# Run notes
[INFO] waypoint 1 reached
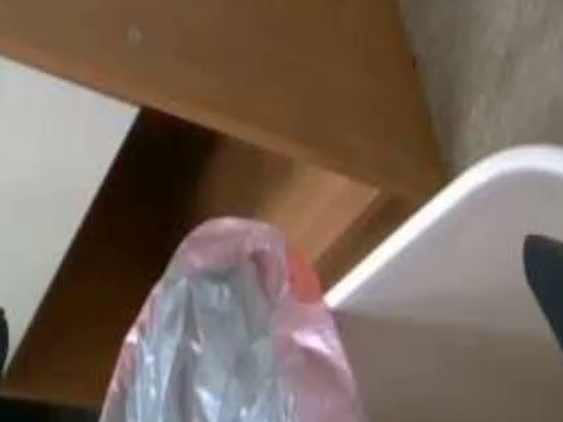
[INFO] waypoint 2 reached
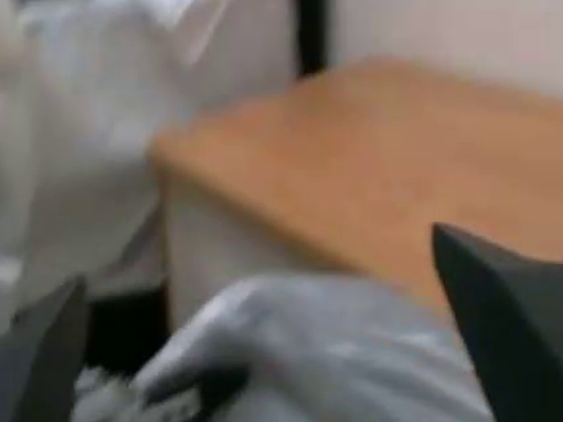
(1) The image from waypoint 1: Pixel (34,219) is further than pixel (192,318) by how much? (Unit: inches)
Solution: 8.1 inches
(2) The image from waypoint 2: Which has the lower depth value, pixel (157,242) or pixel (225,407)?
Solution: Pixel (225,407)
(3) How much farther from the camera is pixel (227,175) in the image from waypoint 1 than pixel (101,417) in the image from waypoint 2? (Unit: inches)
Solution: 17.7 inches
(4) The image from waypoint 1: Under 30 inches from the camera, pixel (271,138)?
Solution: Yes
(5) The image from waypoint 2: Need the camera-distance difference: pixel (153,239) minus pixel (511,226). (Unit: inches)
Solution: 9.3 inches
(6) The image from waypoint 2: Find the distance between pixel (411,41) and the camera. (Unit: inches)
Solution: 29.8 inches
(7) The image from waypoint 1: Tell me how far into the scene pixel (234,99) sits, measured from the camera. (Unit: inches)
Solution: 17.6 inches
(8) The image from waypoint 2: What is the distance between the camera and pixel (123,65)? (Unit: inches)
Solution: 25.7 inches
